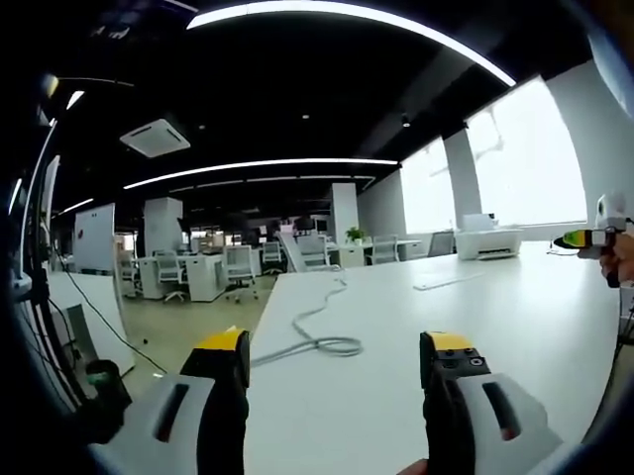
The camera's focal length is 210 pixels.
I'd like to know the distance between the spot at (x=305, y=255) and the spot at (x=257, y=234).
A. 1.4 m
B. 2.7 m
B

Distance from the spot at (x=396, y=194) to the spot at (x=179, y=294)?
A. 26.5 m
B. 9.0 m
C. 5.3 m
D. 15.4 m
C

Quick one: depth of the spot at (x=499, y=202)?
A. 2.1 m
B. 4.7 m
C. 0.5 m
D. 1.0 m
A

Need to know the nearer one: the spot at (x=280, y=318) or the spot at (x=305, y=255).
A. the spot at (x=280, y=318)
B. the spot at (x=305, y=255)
A

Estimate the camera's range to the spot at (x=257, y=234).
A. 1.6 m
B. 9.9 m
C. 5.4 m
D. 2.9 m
C

